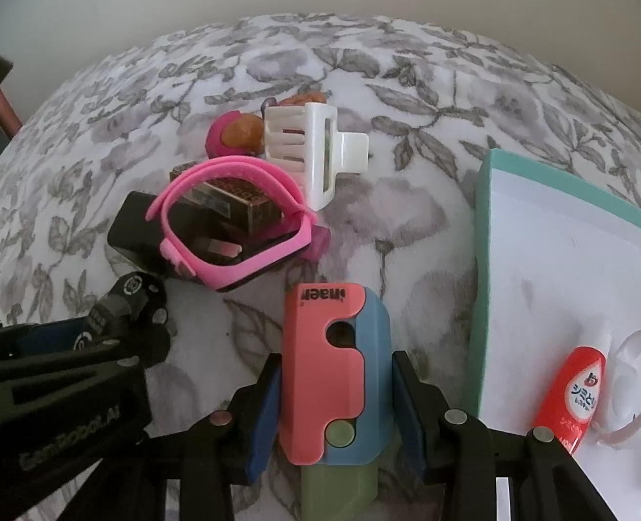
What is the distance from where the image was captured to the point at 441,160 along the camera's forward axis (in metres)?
0.170

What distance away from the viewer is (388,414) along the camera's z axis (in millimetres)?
97

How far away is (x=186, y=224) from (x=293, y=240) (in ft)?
0.161

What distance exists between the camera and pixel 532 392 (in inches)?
4.03

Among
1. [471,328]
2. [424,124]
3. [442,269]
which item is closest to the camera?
[471,328]

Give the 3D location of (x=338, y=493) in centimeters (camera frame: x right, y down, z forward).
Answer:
(0.6, 8.5, 8.6)

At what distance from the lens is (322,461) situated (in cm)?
8.7

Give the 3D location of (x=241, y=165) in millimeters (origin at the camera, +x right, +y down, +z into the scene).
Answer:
(-31, -37, 112)

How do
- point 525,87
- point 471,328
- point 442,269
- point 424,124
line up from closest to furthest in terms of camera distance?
point 471,328 < point 442,269 < point 424,124 < point 525,87

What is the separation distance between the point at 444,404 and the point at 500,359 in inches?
2.16

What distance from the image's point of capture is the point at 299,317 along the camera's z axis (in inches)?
4.31

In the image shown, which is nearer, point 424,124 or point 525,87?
point 424,124

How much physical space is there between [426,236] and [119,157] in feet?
0.831

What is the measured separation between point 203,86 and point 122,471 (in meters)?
0.295

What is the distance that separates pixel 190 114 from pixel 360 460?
270mm

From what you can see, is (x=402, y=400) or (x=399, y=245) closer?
(x=402, y=400)

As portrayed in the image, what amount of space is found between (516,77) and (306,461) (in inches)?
14.23

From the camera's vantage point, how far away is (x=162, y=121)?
8.88 inches

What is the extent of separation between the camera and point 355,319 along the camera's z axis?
109 millimetres

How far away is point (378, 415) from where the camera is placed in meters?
0.093

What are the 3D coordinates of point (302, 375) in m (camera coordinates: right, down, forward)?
(-0.007, 0.040, 0.100)

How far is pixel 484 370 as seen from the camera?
8.7 centimetres

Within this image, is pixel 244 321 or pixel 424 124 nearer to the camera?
pixel 244 321
